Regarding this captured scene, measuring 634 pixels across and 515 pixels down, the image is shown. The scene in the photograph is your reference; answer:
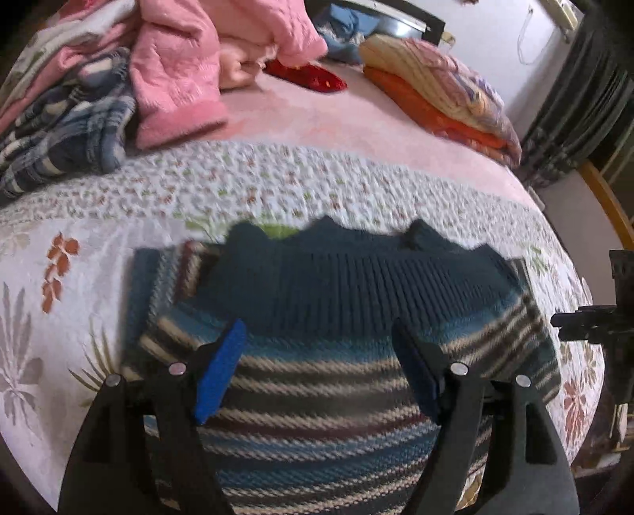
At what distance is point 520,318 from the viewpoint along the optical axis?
0.784ft

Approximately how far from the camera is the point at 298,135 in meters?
0.38

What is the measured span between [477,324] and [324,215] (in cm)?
20.5

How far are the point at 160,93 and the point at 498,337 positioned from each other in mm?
554

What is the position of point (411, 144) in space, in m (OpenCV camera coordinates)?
(0.217, -0.267, 0.489)

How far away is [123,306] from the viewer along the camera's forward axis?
16.5cm

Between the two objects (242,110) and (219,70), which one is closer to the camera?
(219,70)

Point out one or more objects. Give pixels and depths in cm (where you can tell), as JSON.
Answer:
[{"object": "pink quilted garment", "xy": [178, 67]}, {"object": "pink blanket", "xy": [357, 123], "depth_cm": 47.3}, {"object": "small red cloth", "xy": [309, 77], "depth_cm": 54.5}, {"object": "striped knit sweater", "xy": [325, 357], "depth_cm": 16.8}, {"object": "white quilted bedspread", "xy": [71, 285]}]

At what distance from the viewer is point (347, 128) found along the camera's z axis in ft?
1.46

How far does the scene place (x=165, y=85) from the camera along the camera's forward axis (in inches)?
9.76

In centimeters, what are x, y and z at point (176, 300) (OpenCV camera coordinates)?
(-11.5, 3.3, 17.2)

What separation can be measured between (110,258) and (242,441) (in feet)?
0.69

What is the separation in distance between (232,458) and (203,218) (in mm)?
224

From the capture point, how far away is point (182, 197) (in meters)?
0.24

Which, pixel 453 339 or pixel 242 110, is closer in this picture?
pixel 453 339

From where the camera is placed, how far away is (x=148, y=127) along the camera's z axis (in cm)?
23.9

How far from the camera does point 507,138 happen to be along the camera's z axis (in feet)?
1.89
